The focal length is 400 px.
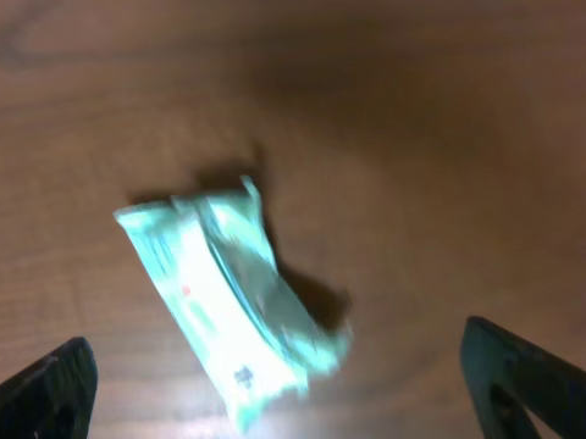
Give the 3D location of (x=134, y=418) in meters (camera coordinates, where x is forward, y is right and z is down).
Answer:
(0.220, -0.091, 0.114)

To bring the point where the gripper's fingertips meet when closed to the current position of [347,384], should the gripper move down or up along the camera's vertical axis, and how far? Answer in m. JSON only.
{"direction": "down", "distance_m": 0.058}

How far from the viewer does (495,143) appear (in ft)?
0.73

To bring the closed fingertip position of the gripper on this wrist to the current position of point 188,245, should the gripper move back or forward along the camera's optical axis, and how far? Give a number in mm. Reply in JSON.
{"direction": "forward", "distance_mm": 116}

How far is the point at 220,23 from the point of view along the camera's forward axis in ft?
0.71

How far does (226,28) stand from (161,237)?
12.0 cm

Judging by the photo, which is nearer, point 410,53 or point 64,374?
point 64,374

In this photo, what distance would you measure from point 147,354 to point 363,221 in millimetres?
143

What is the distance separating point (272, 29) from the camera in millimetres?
217

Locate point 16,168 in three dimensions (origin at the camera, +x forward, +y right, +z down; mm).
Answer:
(213, -157, -29)

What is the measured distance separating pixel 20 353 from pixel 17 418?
0.614 ft

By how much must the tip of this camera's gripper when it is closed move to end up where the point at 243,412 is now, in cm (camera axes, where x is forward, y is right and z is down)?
(12.7, -2.1, 7.5)

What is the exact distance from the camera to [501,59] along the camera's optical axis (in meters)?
0.22

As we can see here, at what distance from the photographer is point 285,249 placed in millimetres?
220

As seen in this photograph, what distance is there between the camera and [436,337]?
0.739 feet

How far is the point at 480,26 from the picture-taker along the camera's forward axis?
0.22 metres

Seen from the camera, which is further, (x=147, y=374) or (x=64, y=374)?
(x=147, y=374)

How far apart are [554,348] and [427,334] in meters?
0.07

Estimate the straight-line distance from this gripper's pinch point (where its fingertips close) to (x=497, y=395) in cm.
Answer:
5.2

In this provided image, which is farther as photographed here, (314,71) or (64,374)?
(314,71)

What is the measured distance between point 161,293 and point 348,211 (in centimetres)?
11.3

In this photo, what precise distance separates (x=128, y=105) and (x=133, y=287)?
10.2cm

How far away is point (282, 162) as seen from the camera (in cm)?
21.9

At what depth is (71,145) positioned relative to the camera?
0.21 metres

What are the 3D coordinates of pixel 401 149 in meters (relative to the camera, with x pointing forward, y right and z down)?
(0.221, 0.059, -0.038)
